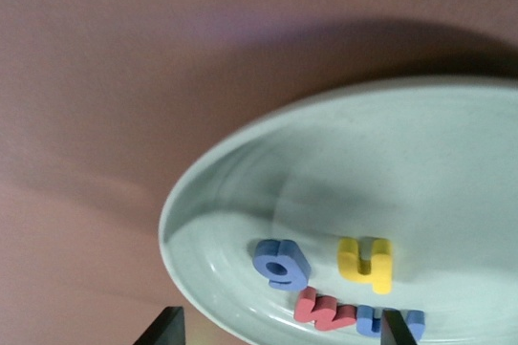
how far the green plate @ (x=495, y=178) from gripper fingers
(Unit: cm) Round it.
Close to 11 cm.
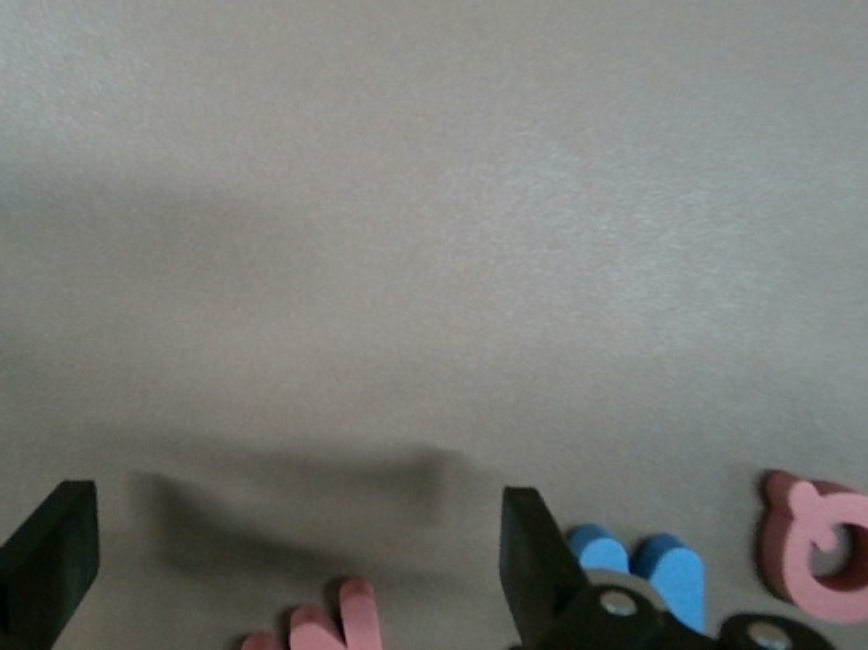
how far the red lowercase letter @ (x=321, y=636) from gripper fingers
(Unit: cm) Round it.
Close to 3 cm.
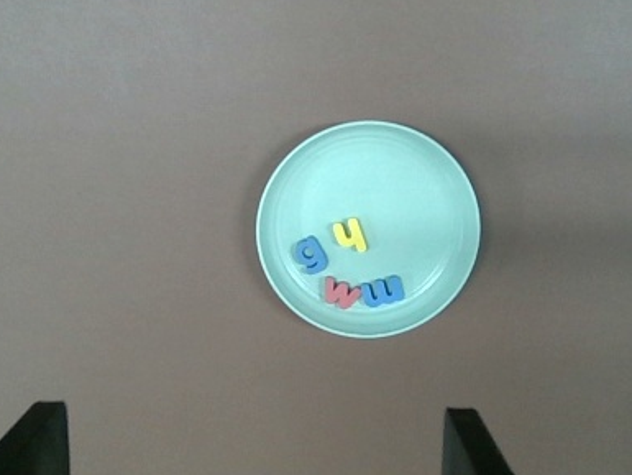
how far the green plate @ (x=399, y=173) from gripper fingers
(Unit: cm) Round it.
Close to 44 cm.
